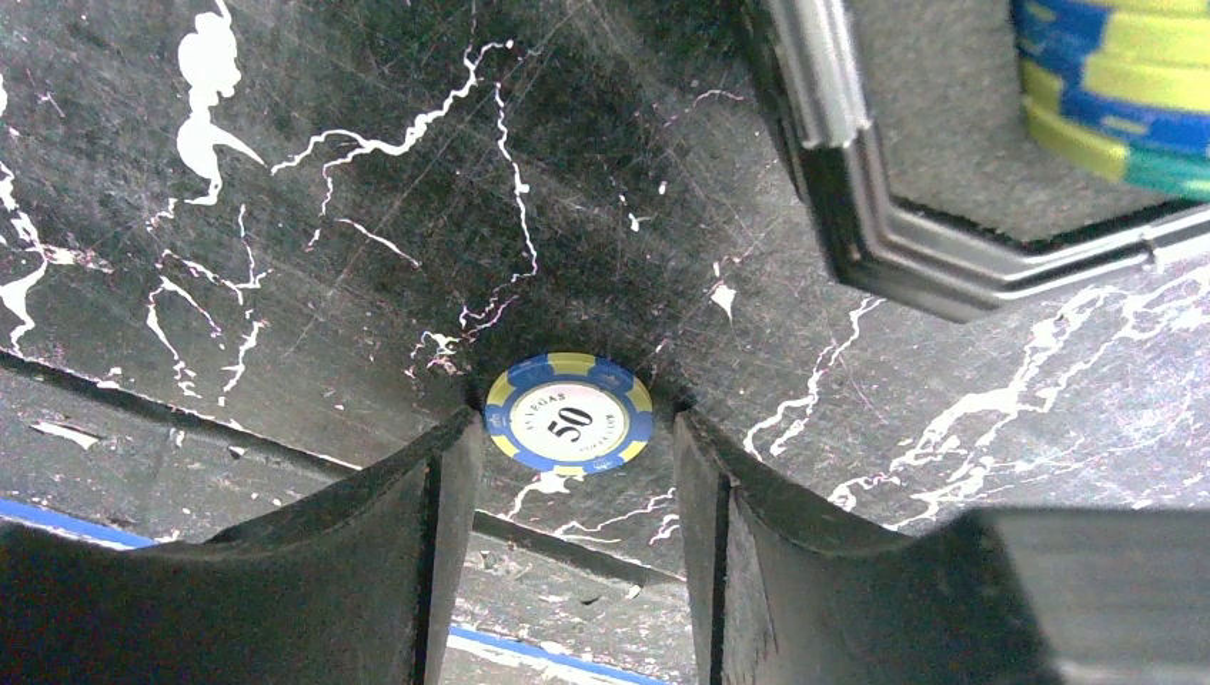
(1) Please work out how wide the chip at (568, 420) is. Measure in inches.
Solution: 1.6 inches, roughly.
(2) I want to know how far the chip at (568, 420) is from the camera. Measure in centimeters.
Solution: Maybe 14.7 centimeters.
